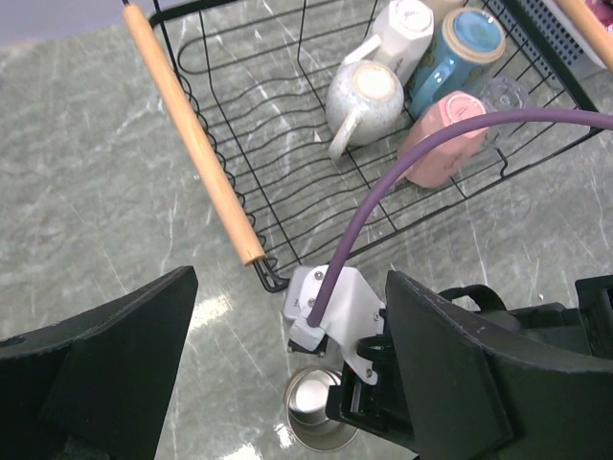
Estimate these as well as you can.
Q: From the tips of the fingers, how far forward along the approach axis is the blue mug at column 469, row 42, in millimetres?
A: 381 mm
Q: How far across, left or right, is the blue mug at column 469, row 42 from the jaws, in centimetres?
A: right 19.8 cm
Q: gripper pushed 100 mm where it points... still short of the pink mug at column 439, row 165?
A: yes
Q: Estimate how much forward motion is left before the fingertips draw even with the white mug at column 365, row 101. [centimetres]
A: 31.8 cm
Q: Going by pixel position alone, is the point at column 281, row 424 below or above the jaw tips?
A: below
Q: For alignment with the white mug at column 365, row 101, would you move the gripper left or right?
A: right
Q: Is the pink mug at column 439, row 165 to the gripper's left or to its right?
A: right
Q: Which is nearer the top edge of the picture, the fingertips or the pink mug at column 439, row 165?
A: the pink mug at column 439, row 165
